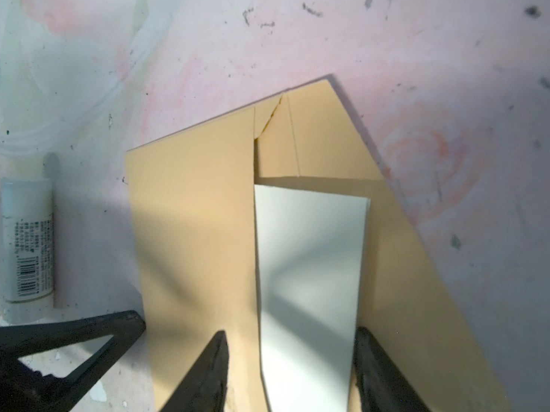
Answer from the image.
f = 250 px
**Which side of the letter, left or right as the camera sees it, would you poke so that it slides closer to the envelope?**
right

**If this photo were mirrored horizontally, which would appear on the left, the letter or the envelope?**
the letter

